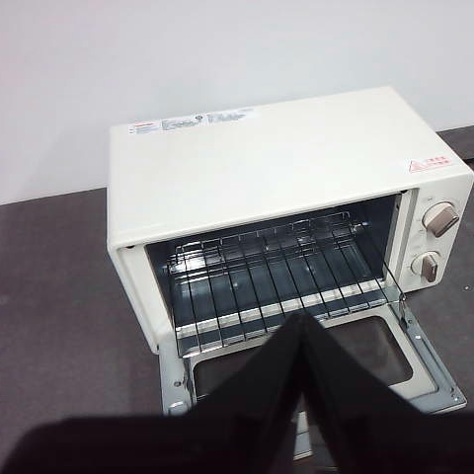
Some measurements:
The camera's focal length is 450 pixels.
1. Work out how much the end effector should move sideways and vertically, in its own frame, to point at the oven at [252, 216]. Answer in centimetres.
left: 4.5; down: 5.3
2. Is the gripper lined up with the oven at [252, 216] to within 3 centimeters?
no
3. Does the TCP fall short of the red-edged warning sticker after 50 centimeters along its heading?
no
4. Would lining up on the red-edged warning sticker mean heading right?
yes
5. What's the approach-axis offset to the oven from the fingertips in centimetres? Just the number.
28.0
